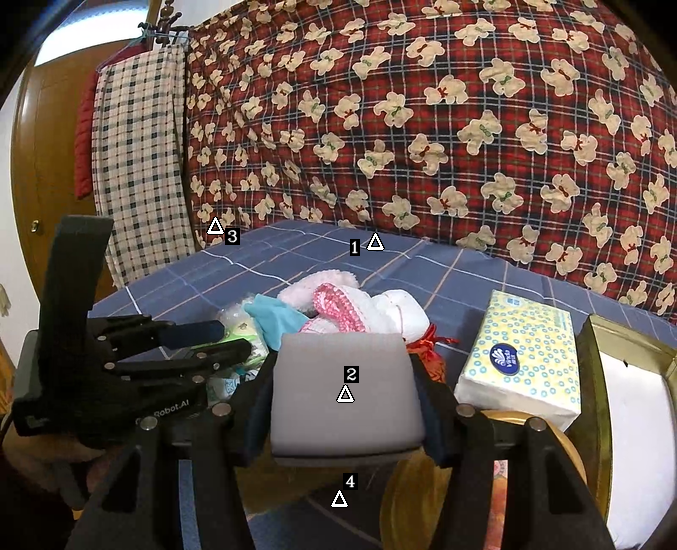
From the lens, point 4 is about 119 millimetres away.
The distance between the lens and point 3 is 836 millimetres.
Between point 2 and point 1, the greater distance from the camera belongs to point 1.
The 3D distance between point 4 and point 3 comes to 921 millimetres.
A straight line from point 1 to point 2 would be 423 millimetres long.
